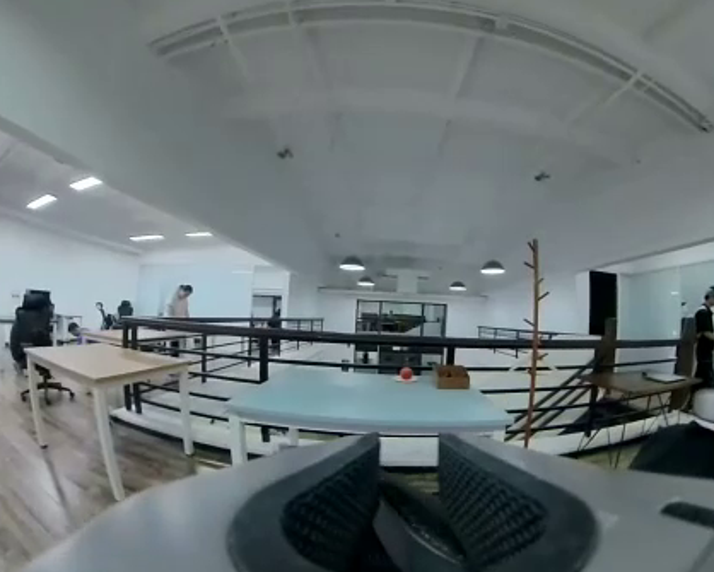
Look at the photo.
If I'm looking through this camera, how far away is the spot at (460, 424)? Tell me briefly.
Looks like 0.90 meters.
If I'm looking through this camera, how far away is the spot at (236, 417)? Tell me briefly.
Looks like 1.02 meters.
What's the distance from my viewpoint to the spot at (405, 198)? Tell me briefly.
5.14 meters.
How far back from the lens is the spot at (412, 256)? Answer in a sentence.
I'd estimate 8.15 meters.
Work out which of the spot at (617, 294) and the spot at (181, 398) is closer to the camera. Answer in a sentence.
The spot at (181, 398) is the nearer one.
Compute the depth of the spot at (226, 190) in camera coordinates. Answer in a sentence.
Its depth is about 3.57 meters.
